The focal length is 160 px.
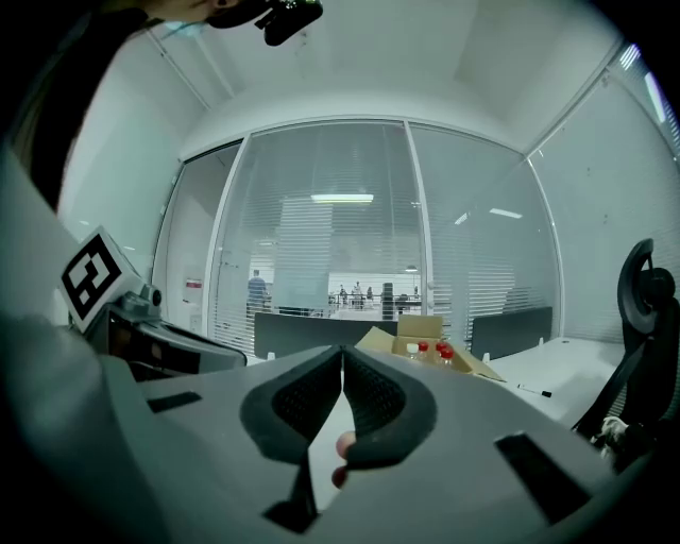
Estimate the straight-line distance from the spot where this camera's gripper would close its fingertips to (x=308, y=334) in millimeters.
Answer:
680

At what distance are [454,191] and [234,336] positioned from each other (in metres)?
1.568

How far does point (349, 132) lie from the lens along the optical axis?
95.2cm

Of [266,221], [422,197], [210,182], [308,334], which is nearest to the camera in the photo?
[308,334]

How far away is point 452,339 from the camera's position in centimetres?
68.0

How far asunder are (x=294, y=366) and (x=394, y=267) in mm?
778

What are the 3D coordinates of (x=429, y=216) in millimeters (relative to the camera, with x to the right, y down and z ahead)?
(482, -278, 792)

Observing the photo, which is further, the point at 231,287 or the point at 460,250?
the point at 231,287

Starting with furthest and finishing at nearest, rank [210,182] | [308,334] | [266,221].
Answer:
[210,182], [266,221], [308,334]

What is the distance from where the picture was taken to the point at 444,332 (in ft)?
2.267

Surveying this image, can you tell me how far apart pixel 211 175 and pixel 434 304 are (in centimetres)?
306.7

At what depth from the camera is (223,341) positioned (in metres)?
0.791

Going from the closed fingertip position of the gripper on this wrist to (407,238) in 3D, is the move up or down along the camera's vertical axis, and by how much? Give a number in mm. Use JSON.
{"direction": "up", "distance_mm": 203}

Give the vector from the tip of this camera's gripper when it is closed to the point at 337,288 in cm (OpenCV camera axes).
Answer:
(-1.5, 5.7, 70.7)

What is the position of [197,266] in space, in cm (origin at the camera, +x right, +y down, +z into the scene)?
(-187.5, -1.1, 166.7)

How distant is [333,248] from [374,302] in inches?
13.88

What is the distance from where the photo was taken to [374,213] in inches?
33.12

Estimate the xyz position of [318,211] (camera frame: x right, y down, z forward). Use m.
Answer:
(-0.132, -0.312, 0.876)

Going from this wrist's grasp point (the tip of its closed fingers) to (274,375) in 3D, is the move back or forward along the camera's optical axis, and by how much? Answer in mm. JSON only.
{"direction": "back", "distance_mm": 47}

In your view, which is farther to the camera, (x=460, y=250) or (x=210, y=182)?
(x=210, y=182)

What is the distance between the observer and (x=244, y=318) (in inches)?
31.94

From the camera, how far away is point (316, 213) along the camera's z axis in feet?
2.875

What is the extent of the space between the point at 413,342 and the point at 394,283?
311mm

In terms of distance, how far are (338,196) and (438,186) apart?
60.5cm

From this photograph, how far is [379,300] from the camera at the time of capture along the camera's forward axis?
0.780m

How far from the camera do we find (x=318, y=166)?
0.921 m
